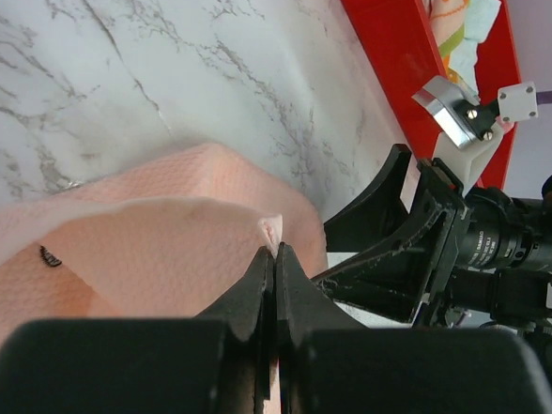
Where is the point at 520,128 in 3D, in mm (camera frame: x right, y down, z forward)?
(461, -149, 683)

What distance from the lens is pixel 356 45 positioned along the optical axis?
39.1cm

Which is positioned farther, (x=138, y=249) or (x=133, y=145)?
(x=133, y=145)

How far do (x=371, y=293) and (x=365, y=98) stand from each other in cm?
23.3

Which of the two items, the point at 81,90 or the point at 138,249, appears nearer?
the point at 138,249

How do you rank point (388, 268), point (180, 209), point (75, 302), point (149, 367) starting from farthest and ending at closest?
point (388, 268), point (75, 302), point (180, 209), point (149, 367)

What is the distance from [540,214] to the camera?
0.830 feet

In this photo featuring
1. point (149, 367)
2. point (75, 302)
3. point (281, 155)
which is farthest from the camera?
point (281, 155)

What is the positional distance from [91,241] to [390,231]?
241 millimetres

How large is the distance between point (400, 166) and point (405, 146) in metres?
0.02

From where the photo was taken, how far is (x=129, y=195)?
0.20 m

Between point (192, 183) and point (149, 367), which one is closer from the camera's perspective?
point (149, 367)

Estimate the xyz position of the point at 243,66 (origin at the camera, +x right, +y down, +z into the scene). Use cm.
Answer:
(-2.5, -10.8, 28.0)

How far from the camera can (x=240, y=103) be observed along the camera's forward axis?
27.9 centimetres

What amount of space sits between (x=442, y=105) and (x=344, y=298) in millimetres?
149

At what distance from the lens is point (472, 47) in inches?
21.39

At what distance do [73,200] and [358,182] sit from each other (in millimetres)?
294

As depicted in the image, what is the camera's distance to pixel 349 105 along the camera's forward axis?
0.39 metres

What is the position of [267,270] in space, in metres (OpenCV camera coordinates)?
(-0.003, 0.019, 0.112)

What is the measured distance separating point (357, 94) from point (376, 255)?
214mm

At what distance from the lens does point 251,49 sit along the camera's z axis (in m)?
0.28

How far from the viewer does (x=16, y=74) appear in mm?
177

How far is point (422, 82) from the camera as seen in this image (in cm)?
38.9
